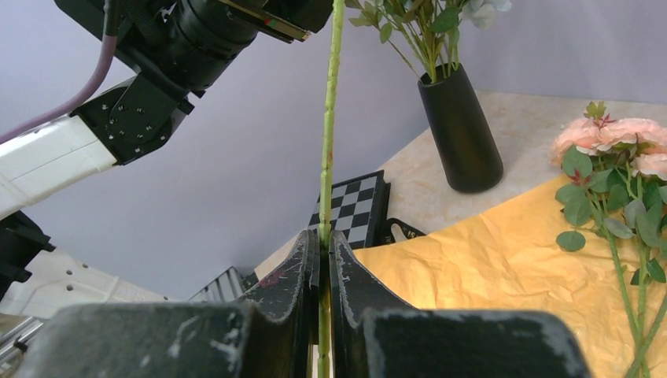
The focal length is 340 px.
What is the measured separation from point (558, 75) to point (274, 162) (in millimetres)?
602

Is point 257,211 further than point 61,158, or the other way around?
point 257,211

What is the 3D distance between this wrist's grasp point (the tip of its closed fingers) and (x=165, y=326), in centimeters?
11.8

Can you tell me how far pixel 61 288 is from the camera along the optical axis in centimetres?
35.9

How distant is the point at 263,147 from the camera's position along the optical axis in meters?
0.73

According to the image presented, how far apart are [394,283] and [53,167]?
0.42 metres

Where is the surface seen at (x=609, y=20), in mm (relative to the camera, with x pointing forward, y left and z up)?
(534, -437, 270)

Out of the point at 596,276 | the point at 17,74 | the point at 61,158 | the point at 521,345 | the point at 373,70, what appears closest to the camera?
the point at 521,345

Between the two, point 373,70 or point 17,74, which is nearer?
point 17,74

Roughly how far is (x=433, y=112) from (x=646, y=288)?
33.5cm

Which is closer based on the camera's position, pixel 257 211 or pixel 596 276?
pixel 596 276

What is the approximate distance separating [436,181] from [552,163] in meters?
0.20

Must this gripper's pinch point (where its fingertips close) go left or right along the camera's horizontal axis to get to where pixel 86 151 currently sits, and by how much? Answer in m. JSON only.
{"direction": "left", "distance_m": 0.210}

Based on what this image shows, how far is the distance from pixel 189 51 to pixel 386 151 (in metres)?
0.66

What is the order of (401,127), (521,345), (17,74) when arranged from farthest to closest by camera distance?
(401,127)
(17,74)
(521,345)

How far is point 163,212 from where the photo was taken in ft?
2.26

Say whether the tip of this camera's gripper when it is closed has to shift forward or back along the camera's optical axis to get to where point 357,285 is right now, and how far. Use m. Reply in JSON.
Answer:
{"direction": "back", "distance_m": 0.063}

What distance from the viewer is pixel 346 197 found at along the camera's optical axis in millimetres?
715

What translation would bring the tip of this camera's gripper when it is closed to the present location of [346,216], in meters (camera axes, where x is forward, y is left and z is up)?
(0.514, -0.029, -0.028)

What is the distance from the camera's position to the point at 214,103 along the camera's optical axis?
0.67 m

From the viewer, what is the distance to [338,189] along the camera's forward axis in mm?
752

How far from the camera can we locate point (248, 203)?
76.1cm

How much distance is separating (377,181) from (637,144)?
40.6 centimetres

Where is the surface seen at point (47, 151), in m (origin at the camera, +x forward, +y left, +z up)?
(0.288, 0.246, 0.034)

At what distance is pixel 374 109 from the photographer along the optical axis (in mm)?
820

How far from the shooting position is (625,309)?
0.35 metres

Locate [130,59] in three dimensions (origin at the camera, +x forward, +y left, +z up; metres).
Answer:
(0.259, 0.157, 0.101)
